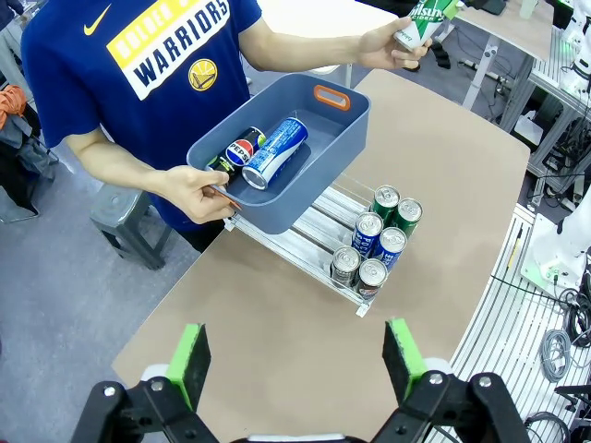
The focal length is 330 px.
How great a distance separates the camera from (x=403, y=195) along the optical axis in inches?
31.56

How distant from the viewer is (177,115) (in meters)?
0.57

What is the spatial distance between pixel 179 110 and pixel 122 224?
3.234 ft

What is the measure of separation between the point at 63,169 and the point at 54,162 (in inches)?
4.66

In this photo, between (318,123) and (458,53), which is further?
(458,53)

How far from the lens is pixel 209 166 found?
21.33 inches

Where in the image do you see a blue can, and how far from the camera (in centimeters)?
(278, 152), 53.0 centimeters

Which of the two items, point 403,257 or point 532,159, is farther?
point 532,159

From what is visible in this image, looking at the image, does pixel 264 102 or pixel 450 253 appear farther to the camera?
pixel 450 253

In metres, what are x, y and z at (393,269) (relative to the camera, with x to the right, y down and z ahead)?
(0.216, 0.103, 0.719)

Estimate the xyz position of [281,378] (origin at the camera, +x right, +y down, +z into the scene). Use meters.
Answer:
(-0.032, 0.313, 0.623)

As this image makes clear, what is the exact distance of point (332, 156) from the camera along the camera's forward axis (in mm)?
514

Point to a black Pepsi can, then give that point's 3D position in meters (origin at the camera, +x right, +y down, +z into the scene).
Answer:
(242, 149), at (-0.091, -0.124, 0.539)

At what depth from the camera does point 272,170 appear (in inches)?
20.68

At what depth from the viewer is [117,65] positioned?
429 millimetres

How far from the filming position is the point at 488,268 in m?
0.71

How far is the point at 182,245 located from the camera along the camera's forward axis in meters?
1.74

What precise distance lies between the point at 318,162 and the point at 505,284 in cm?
70.9

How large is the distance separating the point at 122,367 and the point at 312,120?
676 mm
